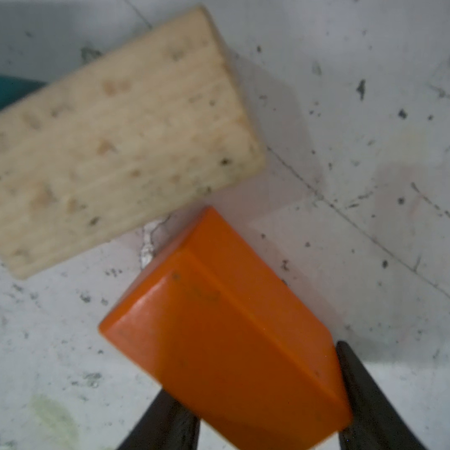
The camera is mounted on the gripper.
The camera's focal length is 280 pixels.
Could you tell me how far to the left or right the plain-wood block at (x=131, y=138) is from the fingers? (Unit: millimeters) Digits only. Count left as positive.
26

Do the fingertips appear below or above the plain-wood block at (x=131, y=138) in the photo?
below

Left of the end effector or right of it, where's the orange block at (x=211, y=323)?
left

